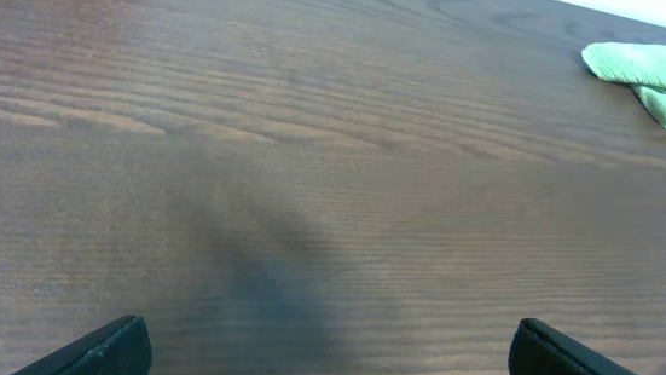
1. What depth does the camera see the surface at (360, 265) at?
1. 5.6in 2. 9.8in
2.
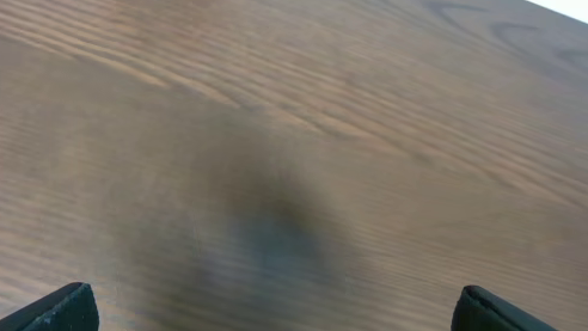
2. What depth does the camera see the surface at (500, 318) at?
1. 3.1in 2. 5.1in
1.
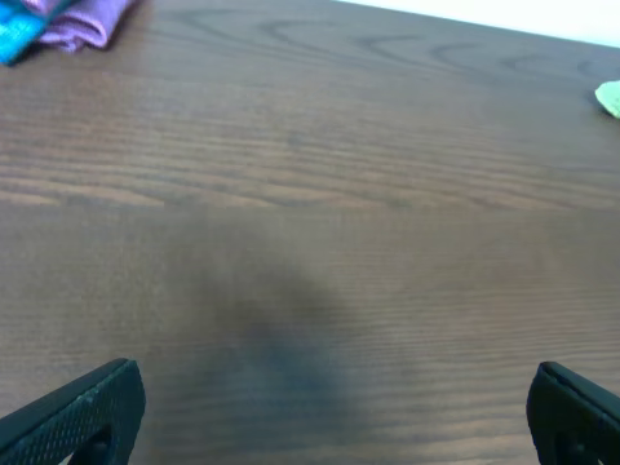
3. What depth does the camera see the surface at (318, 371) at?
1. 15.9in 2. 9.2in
2.
